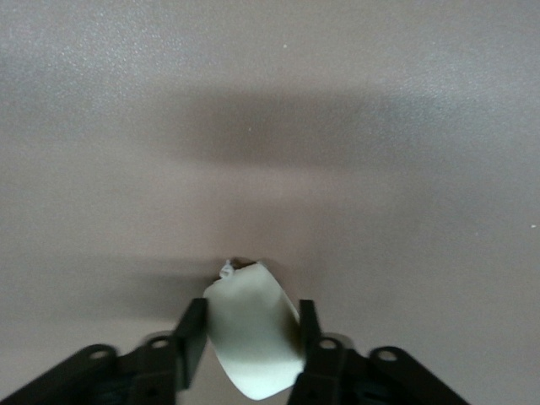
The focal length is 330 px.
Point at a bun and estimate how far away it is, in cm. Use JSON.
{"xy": [253, 333], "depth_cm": 13.7}
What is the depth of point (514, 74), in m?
0.15
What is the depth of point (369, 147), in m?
0.15
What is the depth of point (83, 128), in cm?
13.5
